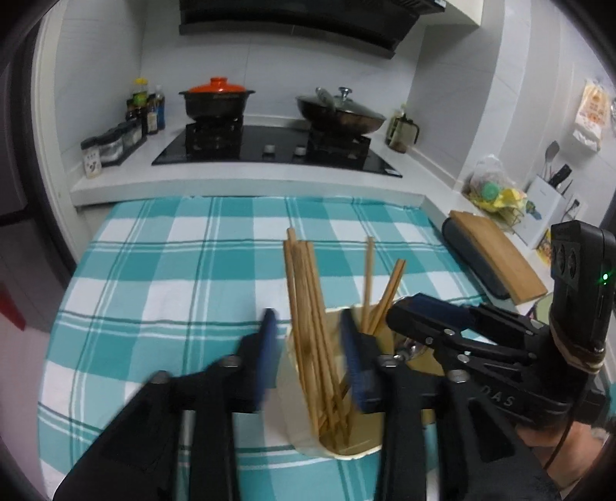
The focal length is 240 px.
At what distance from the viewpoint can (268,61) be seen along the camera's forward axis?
2.379 ft

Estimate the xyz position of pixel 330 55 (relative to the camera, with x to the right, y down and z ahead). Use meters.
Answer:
(0.105, -0.845, 0.741)

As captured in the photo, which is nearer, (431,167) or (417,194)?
(417,194)

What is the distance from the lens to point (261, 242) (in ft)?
1.42

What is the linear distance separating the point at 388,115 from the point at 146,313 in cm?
121.6

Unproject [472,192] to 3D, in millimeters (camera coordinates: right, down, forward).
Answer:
(618, -235, 705)

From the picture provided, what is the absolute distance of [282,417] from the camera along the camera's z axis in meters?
0.23

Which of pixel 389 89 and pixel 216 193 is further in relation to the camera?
pixel 389 89

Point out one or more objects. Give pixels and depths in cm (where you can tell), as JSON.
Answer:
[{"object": "lidded wok", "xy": [340, 112], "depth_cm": 59.0}, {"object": "gas stove", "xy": [269, 145]}, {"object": "orange-lidded pot", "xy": [217, 98], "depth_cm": 54.0}, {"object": "teal checked tablecloth", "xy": [173, 270], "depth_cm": 35.0}]

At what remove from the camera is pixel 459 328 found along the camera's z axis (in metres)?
0.12

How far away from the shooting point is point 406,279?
42.8 centimetres

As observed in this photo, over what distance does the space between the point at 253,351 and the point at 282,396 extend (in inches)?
6.74

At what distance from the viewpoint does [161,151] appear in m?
0.58

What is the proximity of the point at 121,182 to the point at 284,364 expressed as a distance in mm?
562

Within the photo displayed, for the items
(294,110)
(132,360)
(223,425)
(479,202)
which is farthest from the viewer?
(294,110)

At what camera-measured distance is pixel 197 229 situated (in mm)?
430

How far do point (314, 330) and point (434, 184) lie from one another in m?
0.78

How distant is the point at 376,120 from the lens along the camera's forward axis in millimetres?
642
